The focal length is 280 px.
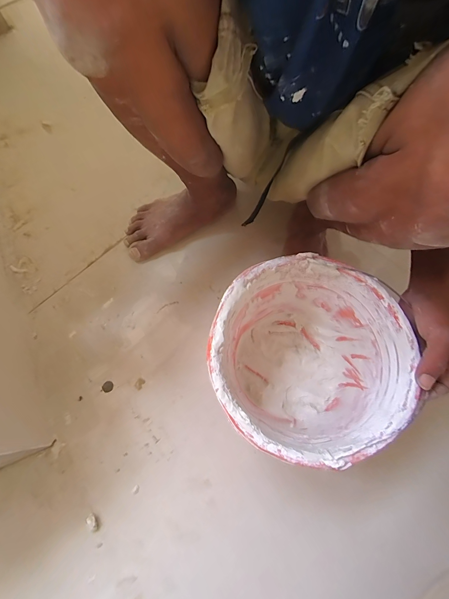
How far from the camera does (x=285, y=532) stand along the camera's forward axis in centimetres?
42.2

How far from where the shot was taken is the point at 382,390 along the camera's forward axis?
34.4cm

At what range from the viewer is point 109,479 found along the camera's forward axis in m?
0.398

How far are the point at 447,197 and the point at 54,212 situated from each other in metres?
0.618

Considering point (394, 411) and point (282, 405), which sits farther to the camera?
point (282, 405)

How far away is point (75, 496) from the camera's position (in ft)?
1.271

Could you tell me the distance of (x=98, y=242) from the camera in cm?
52.9

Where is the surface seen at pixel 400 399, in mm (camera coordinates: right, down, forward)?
(200, 113, 313)

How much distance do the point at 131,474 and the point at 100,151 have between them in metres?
0.651

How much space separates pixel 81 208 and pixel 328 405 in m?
0.580

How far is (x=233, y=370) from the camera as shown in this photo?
0.435 metres

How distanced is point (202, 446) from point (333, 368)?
0.238 metres

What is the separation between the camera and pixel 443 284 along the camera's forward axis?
341 millimetres

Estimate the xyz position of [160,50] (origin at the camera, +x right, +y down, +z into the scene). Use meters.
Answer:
(-0.047, -0.184, 0.203)

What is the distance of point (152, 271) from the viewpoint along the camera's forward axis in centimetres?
51.5

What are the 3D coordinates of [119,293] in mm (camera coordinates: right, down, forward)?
(-191, -11, 499)

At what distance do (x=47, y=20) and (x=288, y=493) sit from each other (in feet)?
2.227

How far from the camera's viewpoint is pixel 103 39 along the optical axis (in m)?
0.183

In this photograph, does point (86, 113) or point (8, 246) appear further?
point (86, 113)

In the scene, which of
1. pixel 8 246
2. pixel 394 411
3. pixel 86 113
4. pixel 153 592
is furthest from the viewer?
pixel 86 113

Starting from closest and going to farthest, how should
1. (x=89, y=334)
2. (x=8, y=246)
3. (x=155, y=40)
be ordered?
(x=155, y=40) → (x=89, y=334) → (x=8, y=246)

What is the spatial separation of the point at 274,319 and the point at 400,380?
20.8cm

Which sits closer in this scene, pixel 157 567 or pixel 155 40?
pixel 155 40
